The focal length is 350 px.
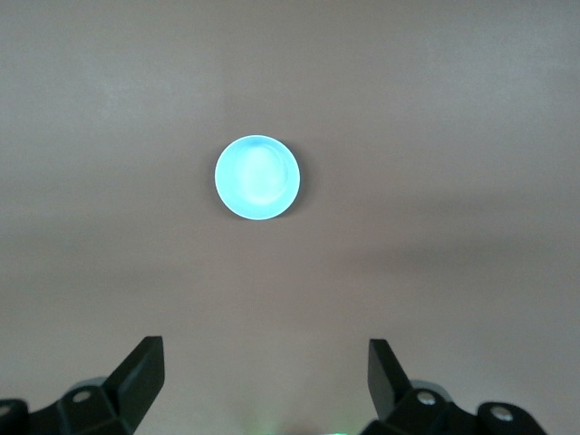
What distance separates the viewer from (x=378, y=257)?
0.571 m

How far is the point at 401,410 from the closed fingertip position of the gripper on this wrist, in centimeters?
7.7

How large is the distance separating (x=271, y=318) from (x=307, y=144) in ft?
0.974

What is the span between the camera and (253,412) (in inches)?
25.53

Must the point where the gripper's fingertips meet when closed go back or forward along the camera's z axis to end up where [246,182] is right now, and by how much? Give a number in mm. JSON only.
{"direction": "forward", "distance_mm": 373}

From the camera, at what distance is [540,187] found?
54.2 centimetres

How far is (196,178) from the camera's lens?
1.773 ft

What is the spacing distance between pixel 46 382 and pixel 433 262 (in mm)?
719

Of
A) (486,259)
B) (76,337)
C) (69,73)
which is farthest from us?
(76,337)

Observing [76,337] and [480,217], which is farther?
[76,337]

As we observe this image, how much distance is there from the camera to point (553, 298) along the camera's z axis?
588 millimetres

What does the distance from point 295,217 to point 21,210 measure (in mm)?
437

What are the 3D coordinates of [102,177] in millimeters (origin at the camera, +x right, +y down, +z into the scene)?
(-293, -65, 540)

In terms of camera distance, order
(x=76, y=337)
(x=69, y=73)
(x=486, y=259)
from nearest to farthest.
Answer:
(x=69, y=73) → (x=486, y=259) → (x=76, y=337)

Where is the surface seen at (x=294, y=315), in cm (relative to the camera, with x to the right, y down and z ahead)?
(0.3, 16.5, 59.8)

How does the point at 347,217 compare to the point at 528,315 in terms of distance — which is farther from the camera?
the point at 528,315

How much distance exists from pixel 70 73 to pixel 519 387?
2.977ft

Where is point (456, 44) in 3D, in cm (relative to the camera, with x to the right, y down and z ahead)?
(23.2, -24.6, 49.1)

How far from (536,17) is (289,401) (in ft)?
2.370

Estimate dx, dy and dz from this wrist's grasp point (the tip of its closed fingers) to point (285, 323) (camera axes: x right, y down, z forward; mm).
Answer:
(-2, 121, 438)

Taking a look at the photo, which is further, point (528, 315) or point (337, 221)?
point (528, 315)

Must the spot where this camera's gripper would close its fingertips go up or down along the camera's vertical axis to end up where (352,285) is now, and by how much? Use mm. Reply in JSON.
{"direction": "down", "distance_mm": 50}

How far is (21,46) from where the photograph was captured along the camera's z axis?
494 millimetres

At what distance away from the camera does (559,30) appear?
48.7 centimetres

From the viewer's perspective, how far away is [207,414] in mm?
650

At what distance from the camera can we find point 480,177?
1.766ft

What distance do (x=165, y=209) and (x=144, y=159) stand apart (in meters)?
0.082
